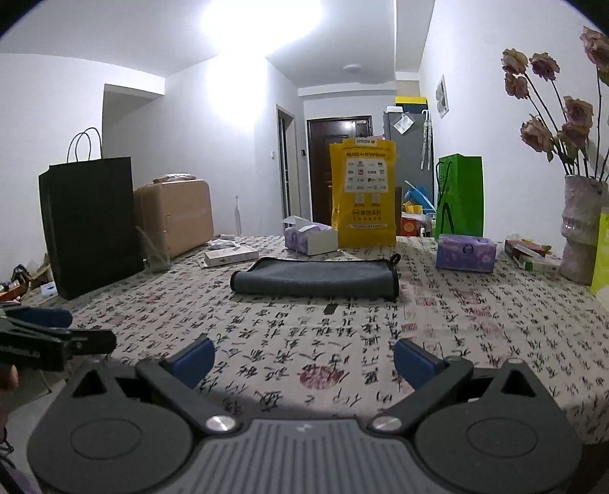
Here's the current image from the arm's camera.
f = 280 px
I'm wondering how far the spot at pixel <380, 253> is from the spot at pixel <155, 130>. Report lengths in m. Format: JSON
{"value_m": 3.775}
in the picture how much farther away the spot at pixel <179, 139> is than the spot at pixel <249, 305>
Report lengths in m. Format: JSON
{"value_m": 2.601}
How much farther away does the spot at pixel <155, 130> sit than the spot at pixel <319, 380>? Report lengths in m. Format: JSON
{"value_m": 2.818}
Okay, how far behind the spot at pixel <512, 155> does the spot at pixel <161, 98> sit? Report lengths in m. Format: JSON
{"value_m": 2.002}
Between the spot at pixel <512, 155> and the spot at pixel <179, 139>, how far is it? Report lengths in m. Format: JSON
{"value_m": 3.524}
